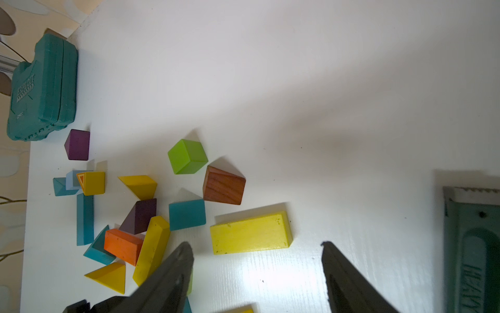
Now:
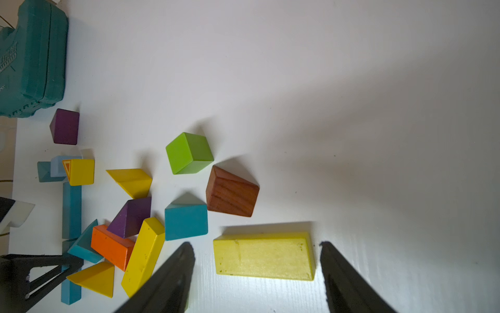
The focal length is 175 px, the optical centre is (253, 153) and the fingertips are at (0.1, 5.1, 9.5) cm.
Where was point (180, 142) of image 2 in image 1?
[179, 147]
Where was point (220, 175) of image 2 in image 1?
[212, 171]
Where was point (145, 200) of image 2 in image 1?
[151, 201]
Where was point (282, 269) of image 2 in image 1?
[265, 242]
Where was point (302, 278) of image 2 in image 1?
[281, 247]
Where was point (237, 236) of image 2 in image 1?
[229, 221]
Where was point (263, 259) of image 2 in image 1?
[250, 236]
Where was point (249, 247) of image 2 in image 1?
[239, 228]
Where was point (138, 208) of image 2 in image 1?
[145, 209]
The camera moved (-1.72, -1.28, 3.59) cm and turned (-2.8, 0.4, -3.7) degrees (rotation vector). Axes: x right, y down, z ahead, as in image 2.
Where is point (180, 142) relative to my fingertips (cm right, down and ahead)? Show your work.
In image 1: (179, 147)
Lens distortion: small
Without the rotation = (179, 147) rotated by (2.8, -0.4, 3.7) degrees = (178, 134)
Parallax in y = 134 - 142 = -8 px, too small to triangulate
Estimated depth ~ 17.0 cm
Right of the camera = (x - centre x) * depth / focal length = (180 - 253) * 17.0 / 175 = -7.1 cm
Down from the camera = (y - centre y) * depth / focal length = (142 - 153) * 17.0 / 175 = -1.1 cm
Offset = (right, down, depth) - fingertips = (-7.1, -1.1, 17.0) - (0.1, 5.1, 9.5) = (-7.2, -6.2, 7.5) cm
Between the fingers? no
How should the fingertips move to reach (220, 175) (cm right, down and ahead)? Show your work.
In image 1: (212, 171)
Lens distortion: small
Without the rotation = (212, 171) rotated by (2.8, -0.4, 3.7) degrees = (210, 160)
Parallax in y = 160 - 175 = -15 px
Pixels from centre = 160 - 153 = 7 px
Depth = (focal length * move down - pixels from centre * move ahead) / parallax = (175 * (-1.28) - 7 * 3.59) / (-15) = (-224 - 25.13) / (-15) = -249.13 / (-15) = 16.6 cm
Right of the camera ~ -3.1 cm
Down from the camera ~ 1.9 cm
Offset = (right, down, depth) - fingertips = (-3.1, 1.9, 16.6) - (0.1, 5.1, 9.5) = (-3.2, -3.2, 7.1) cm
Between the fingers? no
